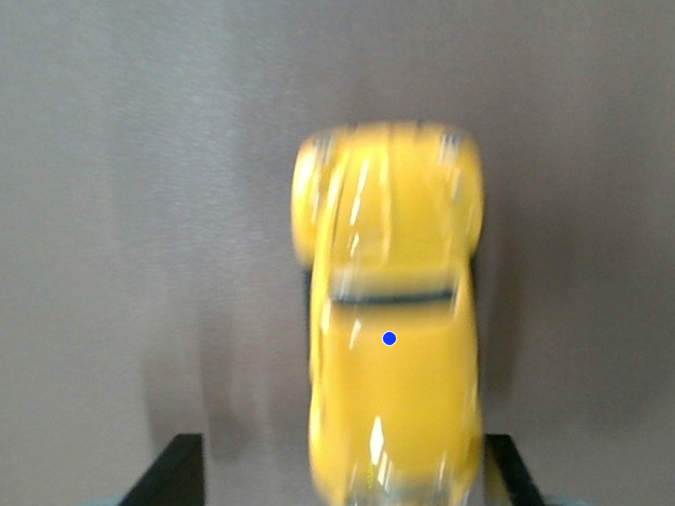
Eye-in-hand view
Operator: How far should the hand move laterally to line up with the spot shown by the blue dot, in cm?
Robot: right: 1.3 cm
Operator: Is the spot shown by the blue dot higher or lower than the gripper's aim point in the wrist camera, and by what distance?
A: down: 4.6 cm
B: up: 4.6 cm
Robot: B
